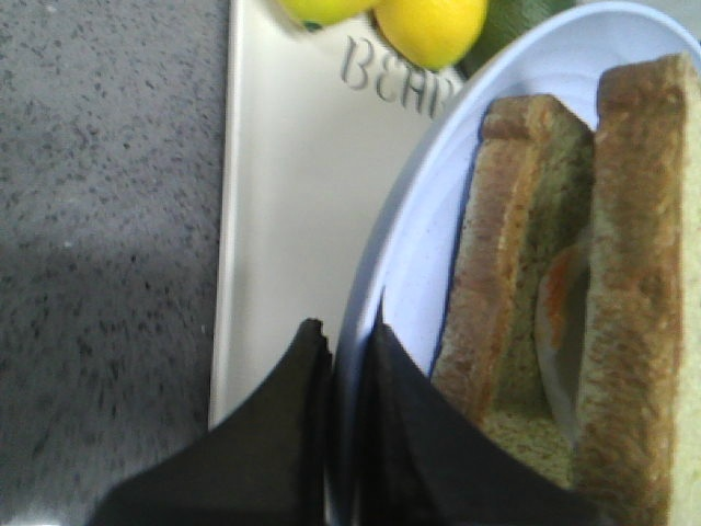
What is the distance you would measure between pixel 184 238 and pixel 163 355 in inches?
1.71

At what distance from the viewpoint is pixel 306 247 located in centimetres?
23.6

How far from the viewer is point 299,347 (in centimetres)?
10.7

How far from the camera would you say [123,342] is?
17.9cm

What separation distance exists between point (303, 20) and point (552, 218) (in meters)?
0.143

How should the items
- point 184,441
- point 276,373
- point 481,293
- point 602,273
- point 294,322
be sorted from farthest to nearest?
point 294,322, point 184,441, point 481,293, point 602,273, point 276,373

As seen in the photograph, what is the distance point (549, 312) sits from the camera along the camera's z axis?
0.159 meters

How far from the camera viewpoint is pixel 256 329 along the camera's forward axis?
0.693 feet

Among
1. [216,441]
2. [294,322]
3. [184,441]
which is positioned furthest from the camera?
[294,322]

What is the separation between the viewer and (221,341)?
7.46 inches

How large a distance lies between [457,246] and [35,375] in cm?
13.2

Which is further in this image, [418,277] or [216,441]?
[418,277]

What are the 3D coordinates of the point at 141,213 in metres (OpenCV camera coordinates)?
(-0.075, -0.009, 0.194)

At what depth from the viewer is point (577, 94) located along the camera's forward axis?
0.191 metres

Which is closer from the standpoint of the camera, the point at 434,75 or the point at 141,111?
the point at 141,111

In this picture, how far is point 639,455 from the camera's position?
0.114 m

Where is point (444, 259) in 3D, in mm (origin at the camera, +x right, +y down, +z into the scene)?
(28, 6, 161)

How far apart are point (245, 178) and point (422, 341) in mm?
108

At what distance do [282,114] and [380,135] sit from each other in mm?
61

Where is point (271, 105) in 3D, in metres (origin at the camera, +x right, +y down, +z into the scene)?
(-0.036, -0.059, 0.239)

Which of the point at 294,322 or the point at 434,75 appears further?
the point at 434,75

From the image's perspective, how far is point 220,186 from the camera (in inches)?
8.52

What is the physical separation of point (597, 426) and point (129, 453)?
0.444 ft
